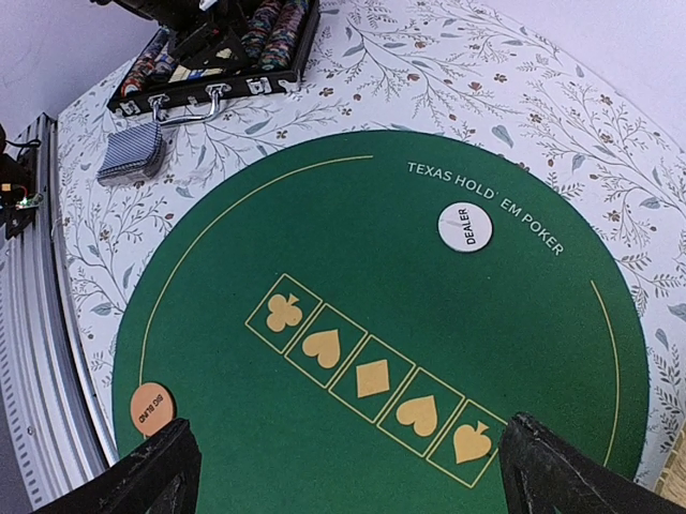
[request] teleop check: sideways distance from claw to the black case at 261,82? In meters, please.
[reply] left 0.099 m
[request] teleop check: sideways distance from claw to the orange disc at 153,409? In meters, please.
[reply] left 0.167 m
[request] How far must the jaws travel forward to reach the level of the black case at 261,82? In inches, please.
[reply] approx. 14.9 in
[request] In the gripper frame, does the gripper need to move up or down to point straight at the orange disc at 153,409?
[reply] down
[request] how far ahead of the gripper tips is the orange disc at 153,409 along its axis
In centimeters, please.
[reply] approx. 12.4 cm
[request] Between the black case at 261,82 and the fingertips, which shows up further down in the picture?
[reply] the fingertips
